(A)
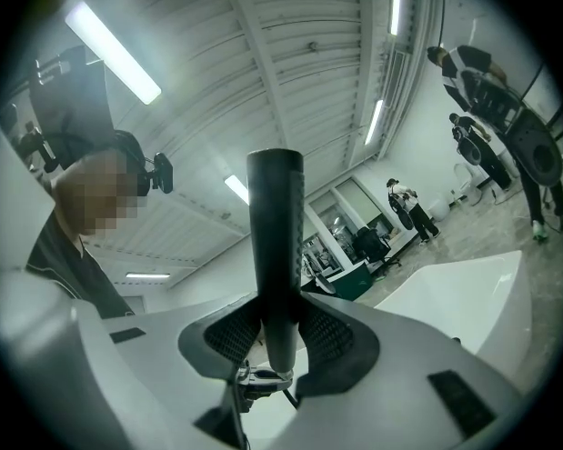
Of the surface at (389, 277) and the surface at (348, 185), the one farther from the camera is the surface at (348, 185).
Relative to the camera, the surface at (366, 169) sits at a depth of 11.2 feet.
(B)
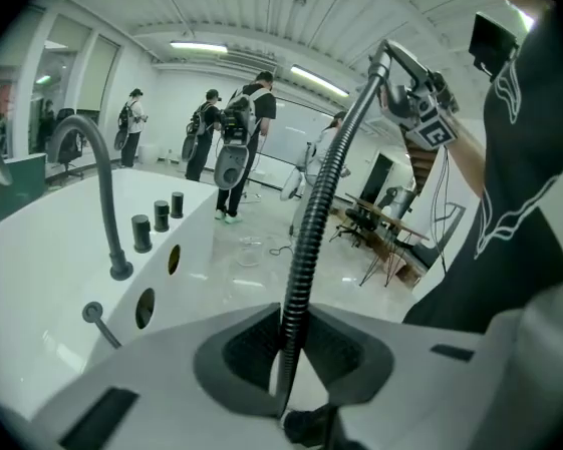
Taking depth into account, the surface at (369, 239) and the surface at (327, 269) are 4.6 feet apart.
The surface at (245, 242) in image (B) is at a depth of 4.6 feet.
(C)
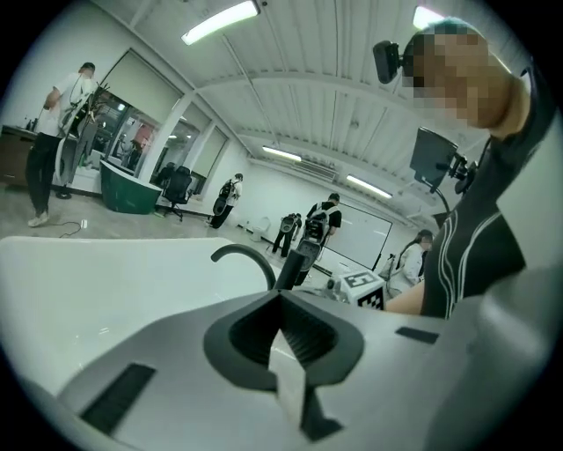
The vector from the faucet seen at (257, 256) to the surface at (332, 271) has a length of 12.8 feet.
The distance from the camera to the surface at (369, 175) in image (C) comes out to 8.7 feet.
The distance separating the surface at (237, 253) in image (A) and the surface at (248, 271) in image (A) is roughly 1.8 feet.
